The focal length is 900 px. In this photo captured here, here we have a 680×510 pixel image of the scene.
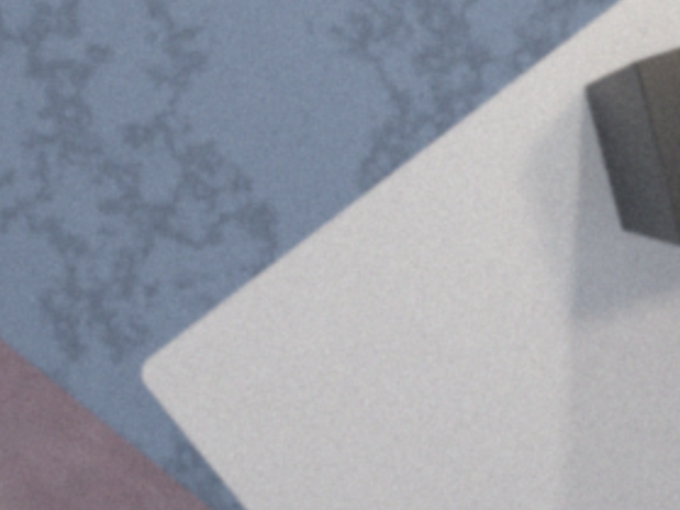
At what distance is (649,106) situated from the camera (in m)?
0.33

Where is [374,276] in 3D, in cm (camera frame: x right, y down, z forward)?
(1.7, 1.1, 44.6)

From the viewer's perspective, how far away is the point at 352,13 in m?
0.44

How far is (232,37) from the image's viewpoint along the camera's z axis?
442 mm

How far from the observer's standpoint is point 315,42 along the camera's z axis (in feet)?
1.44

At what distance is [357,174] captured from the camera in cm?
44.3

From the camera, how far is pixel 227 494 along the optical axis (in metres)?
0.46

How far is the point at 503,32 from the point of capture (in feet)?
1.42

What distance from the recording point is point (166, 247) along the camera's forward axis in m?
0.45

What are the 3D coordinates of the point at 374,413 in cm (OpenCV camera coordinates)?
(1.7, 8.0, 45.3)

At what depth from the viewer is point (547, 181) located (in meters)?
0.44
